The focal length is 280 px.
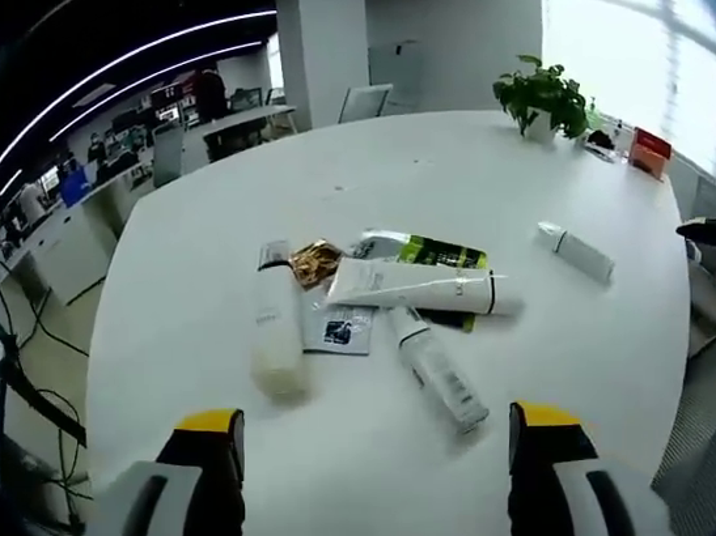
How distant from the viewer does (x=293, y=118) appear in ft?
8.882

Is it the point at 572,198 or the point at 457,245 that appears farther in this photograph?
the point at 572,198

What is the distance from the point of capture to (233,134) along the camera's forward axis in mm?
2835

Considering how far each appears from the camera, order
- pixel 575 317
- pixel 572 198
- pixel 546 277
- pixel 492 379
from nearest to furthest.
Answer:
pixel 492 379 → pixel 575 317 → pixel 546 277 → pixel 572 198

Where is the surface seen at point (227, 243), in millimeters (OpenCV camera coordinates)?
(-201, -39, 391)

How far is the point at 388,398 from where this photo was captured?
0.641 feet

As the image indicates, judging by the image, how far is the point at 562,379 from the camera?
0.177 m

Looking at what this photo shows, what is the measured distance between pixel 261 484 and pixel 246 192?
526 millimetres

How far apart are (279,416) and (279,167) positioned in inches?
22.94

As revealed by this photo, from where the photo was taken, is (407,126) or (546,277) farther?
(407,126)

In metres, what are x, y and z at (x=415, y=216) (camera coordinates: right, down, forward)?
(0.083, -0.076, 0.393)

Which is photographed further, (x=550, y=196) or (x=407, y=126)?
(x=407, y=126)

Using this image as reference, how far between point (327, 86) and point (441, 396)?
9.661 feet

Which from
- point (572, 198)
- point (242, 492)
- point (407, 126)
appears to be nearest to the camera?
point (242, 492)

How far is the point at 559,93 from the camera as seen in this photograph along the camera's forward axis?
603 millimetres

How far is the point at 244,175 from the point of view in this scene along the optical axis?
0.626 metres

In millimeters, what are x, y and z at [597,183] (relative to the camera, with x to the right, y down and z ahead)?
(625, -237, 501)

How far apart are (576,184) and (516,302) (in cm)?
50.0

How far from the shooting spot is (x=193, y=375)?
0.220 meters

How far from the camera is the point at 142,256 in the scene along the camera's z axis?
0.408m

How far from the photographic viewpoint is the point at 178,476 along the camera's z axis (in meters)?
0.049

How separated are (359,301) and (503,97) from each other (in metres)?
1.036

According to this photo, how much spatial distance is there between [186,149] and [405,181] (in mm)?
1955
